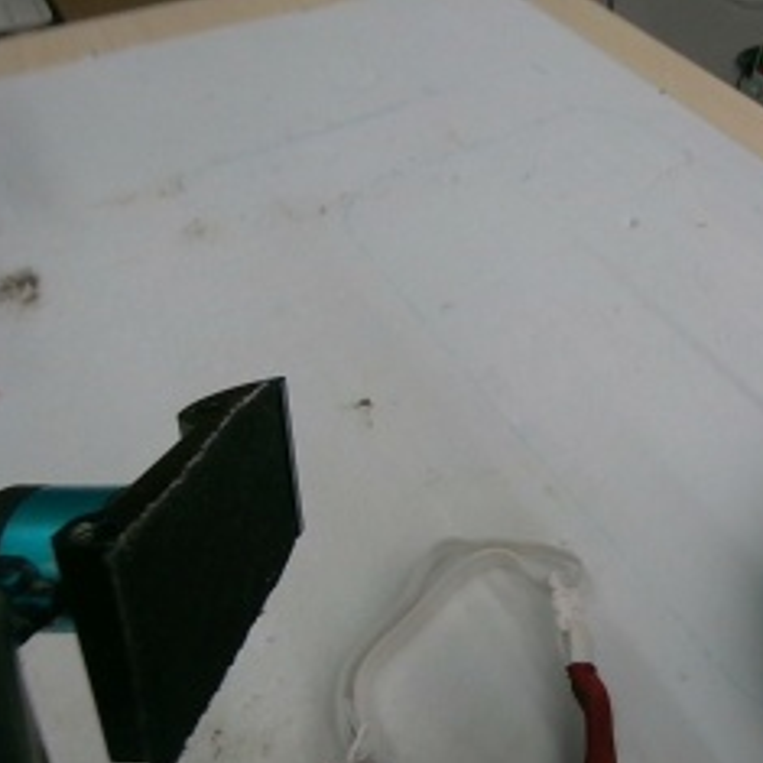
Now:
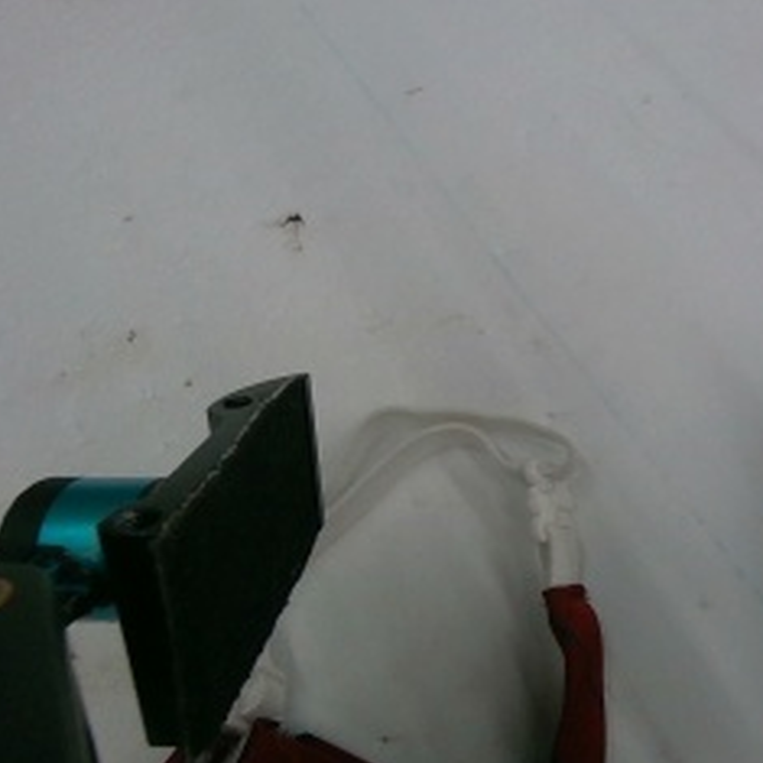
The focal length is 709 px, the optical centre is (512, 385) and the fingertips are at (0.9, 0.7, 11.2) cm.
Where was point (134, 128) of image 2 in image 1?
[243, 337]
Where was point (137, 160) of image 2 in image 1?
[246, 362]
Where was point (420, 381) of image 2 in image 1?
[466, 519]
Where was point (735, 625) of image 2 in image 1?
[706, 692]
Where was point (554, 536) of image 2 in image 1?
[572, 627]
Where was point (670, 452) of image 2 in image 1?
[651, 566]
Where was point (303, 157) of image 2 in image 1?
[369, 357]
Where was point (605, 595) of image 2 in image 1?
[610, 673]
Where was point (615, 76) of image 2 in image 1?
[593, 292]
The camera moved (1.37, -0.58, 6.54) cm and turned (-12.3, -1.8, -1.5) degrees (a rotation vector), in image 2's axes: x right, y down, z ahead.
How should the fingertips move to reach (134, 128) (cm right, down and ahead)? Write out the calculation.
Same point in image 1: (243, 337)
Lens distortion: small
With the camera's turn undone = (243, 337) rotated by (12.3, 1.8, 1.5) degrees = (262, 174)
Disparity in x = 262 - 134 = 128 px
Pixels from centre = 262 - 512 = -250 px
Depth = (focal length · move right - pixels from centre · move ahead) / disparity = (709 · 1.37 - (-250) · 6.54) / 128 = (971.33 - (-1635)) / 128 = 2606.33 / 128 = 20.4 cm
Right of the camera ≈ -11.0 cm
Down from the camera ≈ -7.5 cm
Offset = (right, down, depth) - fingertips = (-11.0, -7.5, 20.4) - (0.9, 0.7, 11.2) = (-11.9, -8.2, 9.2) cm
Would the fingertips close on that exact spot? no
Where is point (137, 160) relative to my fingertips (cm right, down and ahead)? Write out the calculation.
Same point in image 1: (246, 362)
Lens distortion: small
With the camera's turn undone = (246, 362) rotated by (12.3, 1.8, 1.5) degrees = (266, 200)
Disparity in x = 266 - 137 = 129 px
Pixels from centre = 266 - 512 = -246 px
Depth = (focal length · move right - pixels from centre · move ahead) / disparity = (709 · 1.37 - (-246) · 6.54) / 129 = (971.33 - (-1608.84)) / 129 = 2580.17 / 129 = 20.0 cm
Right of the camera = (x - centre x) · depth / focal length = (137 - 512) · 20.0 / 709 = -10.6 cm
Down from the camera = (y - centre y) · depth / focal length = (160 - 385) · 20.0 / 709 = -6.3 cm
Offset = (right, down, depth) - fingertips = (-10.6, -6.3, 20.0) - (0.9, 0.7, 11.2) = (-11.5, -7.0, 8.8) cm
Would the fingertips close on that exact spot? no
